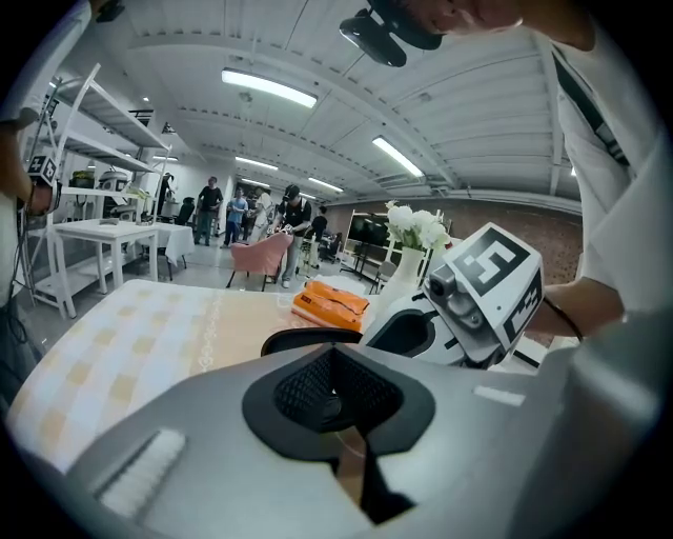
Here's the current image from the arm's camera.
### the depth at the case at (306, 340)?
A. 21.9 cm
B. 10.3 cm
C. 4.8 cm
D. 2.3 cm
A

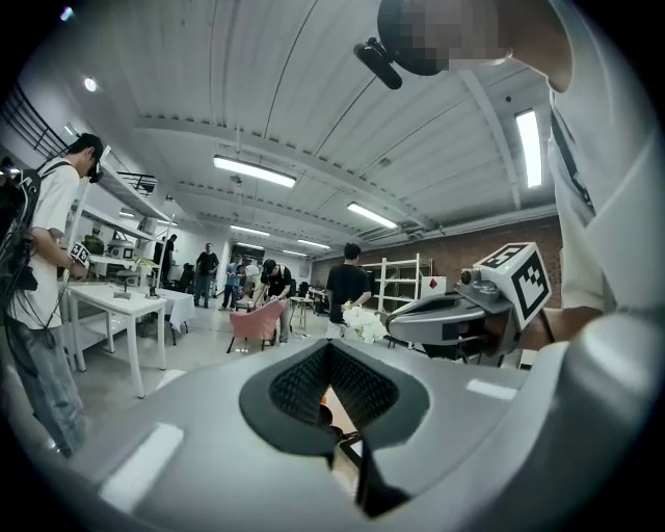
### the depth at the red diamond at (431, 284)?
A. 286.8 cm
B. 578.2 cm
A

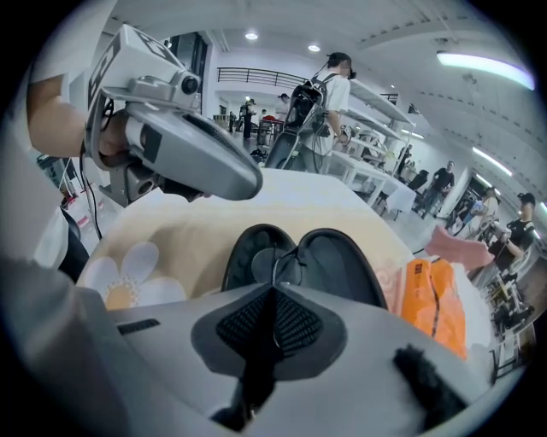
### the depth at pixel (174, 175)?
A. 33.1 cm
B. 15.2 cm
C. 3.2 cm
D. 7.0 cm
D

